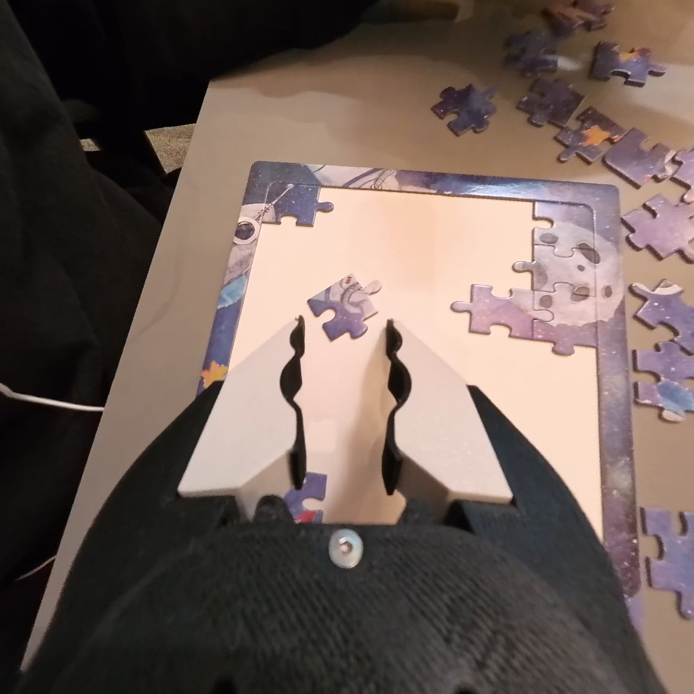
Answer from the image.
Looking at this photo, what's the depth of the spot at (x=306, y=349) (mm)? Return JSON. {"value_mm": 157}
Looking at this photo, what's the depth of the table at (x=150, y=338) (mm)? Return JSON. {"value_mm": 165}
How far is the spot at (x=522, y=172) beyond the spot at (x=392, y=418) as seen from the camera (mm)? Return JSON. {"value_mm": 91}
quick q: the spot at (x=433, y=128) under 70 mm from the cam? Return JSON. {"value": false}
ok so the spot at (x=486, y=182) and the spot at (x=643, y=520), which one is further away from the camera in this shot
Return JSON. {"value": "spot at (x=486, y=182)"}
